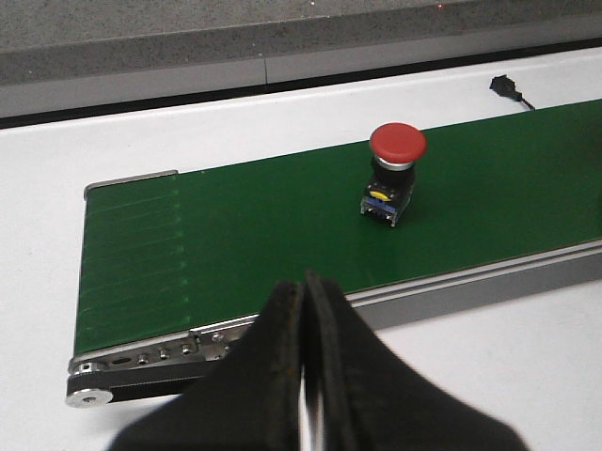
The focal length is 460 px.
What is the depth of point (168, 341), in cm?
30.7
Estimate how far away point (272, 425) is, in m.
0.06
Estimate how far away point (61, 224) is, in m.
0.46
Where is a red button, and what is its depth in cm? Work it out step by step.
Position in the image: (396, 141)
Edges: (370, 143), (425, 143)
Size in pixels = 425 − 370 = 55 px
Physical size ≈ 3.6 cm
Distance from the camera = focal length × physical size ÷ size in pixels = 460 × 3.6 ÷ 55 = 30.1 cm
